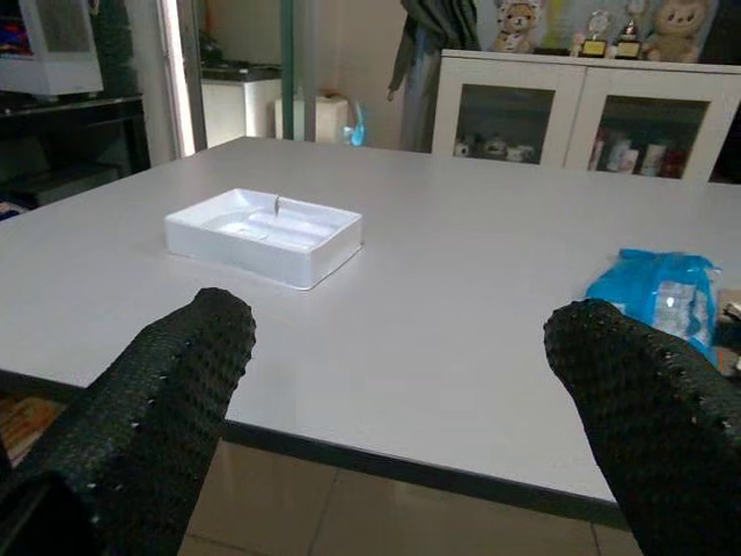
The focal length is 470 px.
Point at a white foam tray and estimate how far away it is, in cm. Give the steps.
Position in the image: (256, 222)
Edges: (169, 214), (351, 256)
Size in the image = sqrt((351 - 169)**2 + (256 - 214)**2) = 187 px
Actual size ~ 17.0 cm
Distance from the camera = focal length * actual size / size in the image = 470 * 17.0 / 187 = 42.7 cm
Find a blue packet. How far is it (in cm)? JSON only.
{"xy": [662, 290], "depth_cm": 32.4}
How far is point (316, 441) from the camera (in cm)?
23.8
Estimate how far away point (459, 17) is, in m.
1.389
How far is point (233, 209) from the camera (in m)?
0.479
